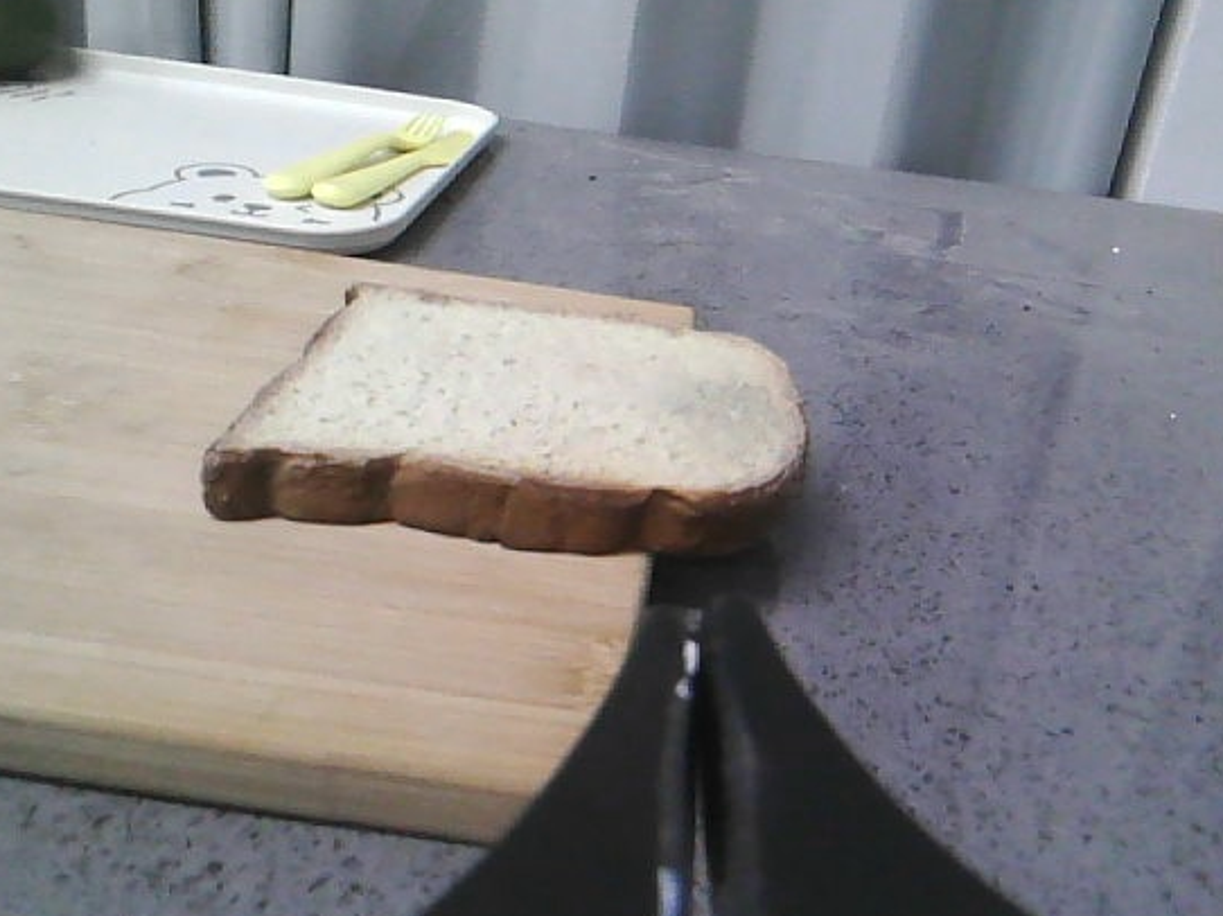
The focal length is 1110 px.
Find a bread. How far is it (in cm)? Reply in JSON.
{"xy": [486, 420], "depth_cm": 27.9}
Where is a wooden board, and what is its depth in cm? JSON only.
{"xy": [396, 677], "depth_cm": 21.4}
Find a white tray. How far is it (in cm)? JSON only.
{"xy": [156, 143], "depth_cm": 56.7}
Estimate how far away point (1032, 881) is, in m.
0.21
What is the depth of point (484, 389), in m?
0.29
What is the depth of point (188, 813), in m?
0.20
